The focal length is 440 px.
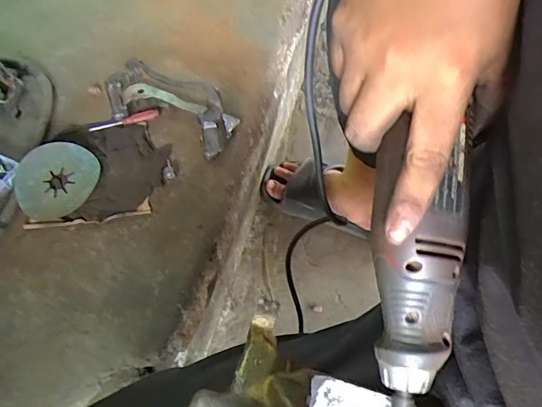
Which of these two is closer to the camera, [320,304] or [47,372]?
[47,372]

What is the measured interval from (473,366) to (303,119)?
2.560ft

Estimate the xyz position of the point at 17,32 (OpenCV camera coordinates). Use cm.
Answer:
(-45.6, -30.7, 79.9)

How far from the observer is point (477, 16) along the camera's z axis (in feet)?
0.627

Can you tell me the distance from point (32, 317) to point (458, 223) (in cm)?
46.5

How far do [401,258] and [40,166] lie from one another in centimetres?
53.5

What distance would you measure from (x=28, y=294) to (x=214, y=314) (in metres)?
0.289

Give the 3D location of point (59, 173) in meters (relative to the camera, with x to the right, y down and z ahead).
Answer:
(-0.281, -0.040, 0.589)

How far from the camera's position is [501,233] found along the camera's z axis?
0.621 feet

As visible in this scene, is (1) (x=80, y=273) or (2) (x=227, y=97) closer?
(1) (x=80, y=273)

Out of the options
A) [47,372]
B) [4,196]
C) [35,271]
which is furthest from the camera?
[4,196]

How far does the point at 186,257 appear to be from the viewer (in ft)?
1.744

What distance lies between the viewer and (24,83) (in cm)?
70.1

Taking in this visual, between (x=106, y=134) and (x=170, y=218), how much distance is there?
0.571ft

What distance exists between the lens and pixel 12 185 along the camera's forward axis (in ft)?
1.938

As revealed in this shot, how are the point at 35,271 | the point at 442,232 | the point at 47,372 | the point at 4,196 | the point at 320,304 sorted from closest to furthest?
the point at 442,232 → the point at 47,372 → the point at 35,271 → the point at 4,196 → the point at 320,304

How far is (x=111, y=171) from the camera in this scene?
0.586 m

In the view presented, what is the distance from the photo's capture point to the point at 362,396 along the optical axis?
23.8cm

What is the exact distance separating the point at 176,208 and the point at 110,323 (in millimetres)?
162

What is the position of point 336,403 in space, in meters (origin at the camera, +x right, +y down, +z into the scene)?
(0.035, 0.107, 0.238)

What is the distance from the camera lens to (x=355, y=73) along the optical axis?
8.77 inches

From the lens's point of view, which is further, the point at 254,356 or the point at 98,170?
the point at 98,170

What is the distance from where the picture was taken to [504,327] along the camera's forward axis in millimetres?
190
